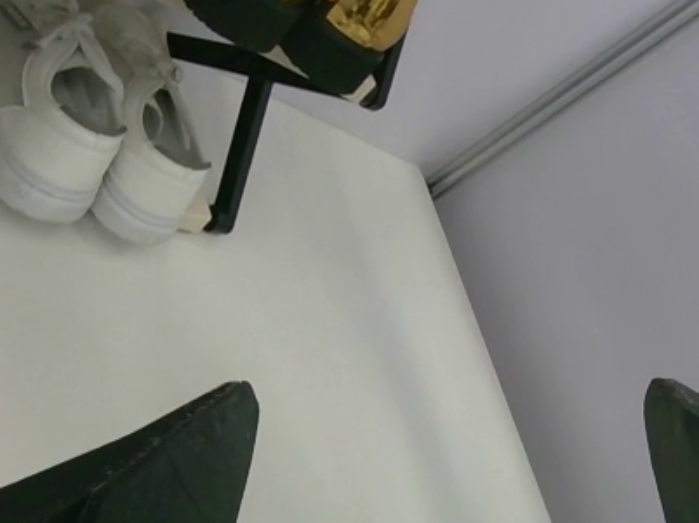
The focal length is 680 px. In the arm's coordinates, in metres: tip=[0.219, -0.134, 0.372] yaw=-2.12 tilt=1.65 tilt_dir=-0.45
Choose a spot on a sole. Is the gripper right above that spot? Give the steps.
Sole: pixel (239, 9)
Spot straight below the gripper: left of the image
Offset right in the image ≈ -0.069 m (measured parallel to the ground, though from here the point appears right of the landing spot)
Offset up in the image ≈ 0.279 m
Image right, in the arm's axes = (cos(yaw), sin(yaw)) = (cos(-2.12), sin(-2.12)) = (-0.522, -0.853)
Image up, in the arm's axes = (-sin(yaw), cos(yaw)) = (0.853, -0.522)
Move = offset right * image right + offset up * image up = -0.069 * (-0.522, -0.853) + 0.279 * (0.853, -0.522) = (0.274, -0.087) m
Target = tip + move = (0.219, -0.134) + (0.274, -0.087) = (0.493, -0.221) m
Length of the move = sqrt(0.274^2 + (-0.087)^2) = 0.287 m
Lined up (within 0.02 m)? 0.287 >= 0.02, so no
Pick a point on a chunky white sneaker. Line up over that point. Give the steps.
Chunky white sneaker: pixel (159, 171)
Spot straight below the gripper: left of the image
Offset right in the image ≈ -0.037 m (measured parallel to the ground, though from here the point appears right of the landing spot)
Offset up in the image ≈ 0.328 m
Image right, in the arm's axes = (cos(yaw), sin(yaw)) = (cos(-2.12), sin(-2.12)) = (-0.522, -0.853)
Image up, in the arm's axes = (-sin(yaw), cos(yaw)) = (0.853, -0.522)
Move = offset right * image right + offset up * image up = -0.037 * (-0.522, -0.853) + 0.328 * (0.853, -0.522) = (0.299, -0.140) m
Target = tip + move = (0.219, -0.134) + (0.299, -0.140) = (0.518, -0.274) m
Length of the move = sqrt(0.299^2 + (-0.140)^2) = 0.330 m
Lined up to begin with (within 0.02 m)? 0.330 >= 0.02, so no
